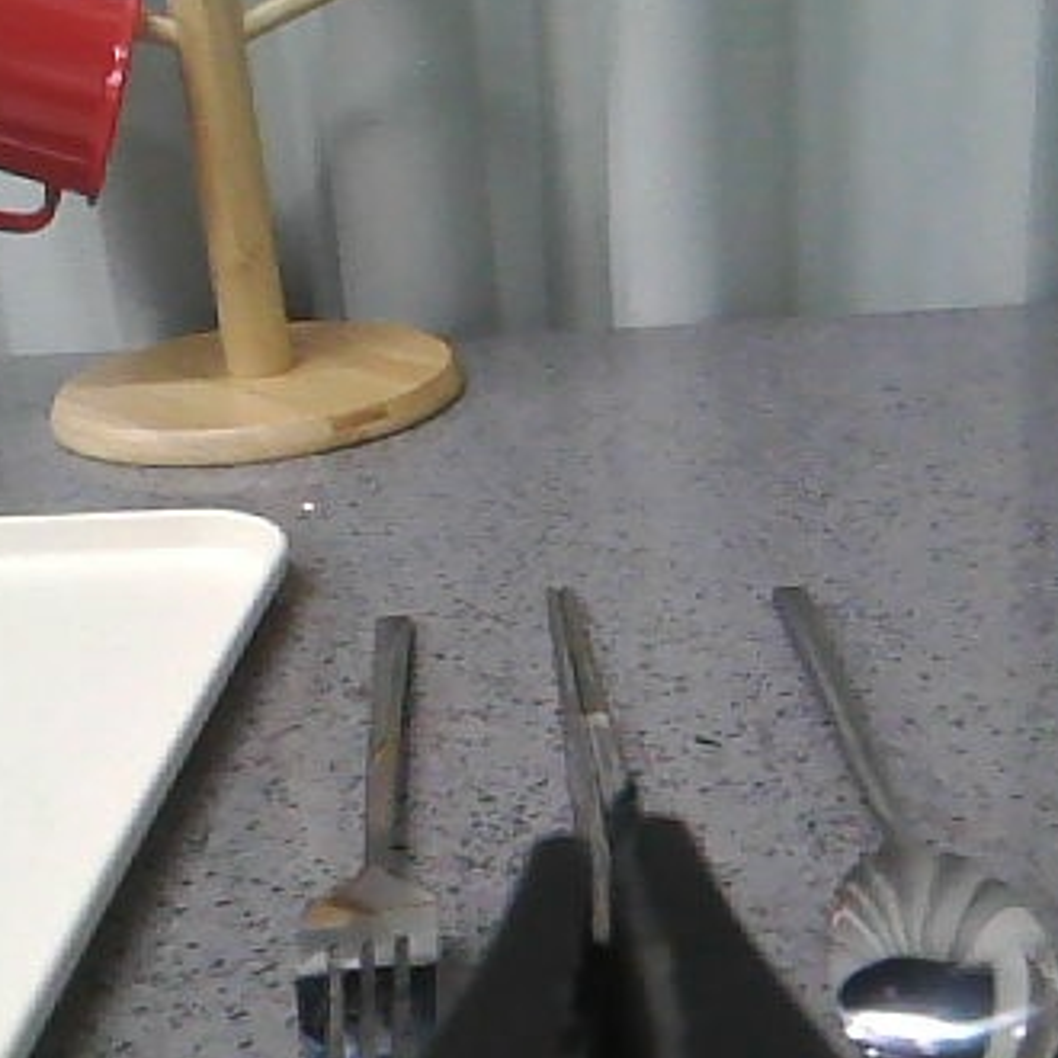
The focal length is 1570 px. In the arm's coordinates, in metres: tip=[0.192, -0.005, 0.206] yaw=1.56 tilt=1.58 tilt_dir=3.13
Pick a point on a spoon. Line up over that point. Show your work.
Spoon: pixel (947, 982)
Spot straight below the gripper: below the image
Error right in the image ≈ 0.048 m
Error up in the image ≈ 0.112 m
Image right, in the arm's axes = (cos(yaw), sin(yaw)) = (cos(1.56), sin(1.56)) = (0.011, 1.000)
Image up, in the arm's axes = (-sin(yaw), cos(yaw)) = (-1.000, 0.011)
Move = error right × image right + error up × image up = 0.048 × (0.011, 1.000) + 0.112 × (-1.000, 0.011) = (-0.111, 0.049) m
Target = tip + move = (0.192, -0.005) + (-0.111, 0.049) = (0.081, 0.044) m
Length of the move = √((-0.111)² + 0.049²) = 0.121 m
Lined up already (within 0.02 m)? 0.121 ≥ 0.02, so no
